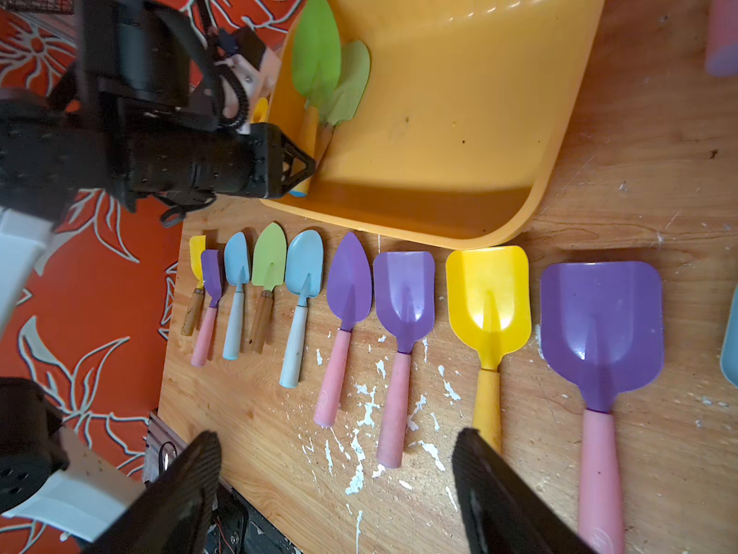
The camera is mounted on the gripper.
Q1. Would the fingertips go beyond being level with the yellow shovel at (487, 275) if the gripper moved 8 cm the way it points?
Options: No | Yes
A1. No

Q2. Assume the yellow shovel stays where it is. Does the gripper need to move right to align with it?
Options: Yes | No
A2. Yes

Q3. In this frame, does nudging the gripper right put more distance between it and the green blade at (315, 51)?
Options: No | Yes
A3. Yes

Q4. Tell me: is the yellow shovel closer to or farther from the camera than the green blade?
Options: closer | farther
A4. closer

Q5. In the camera frame, which vertical direction should the end effector take to reach the green blade: down or up?
Options: up | down
A5. up

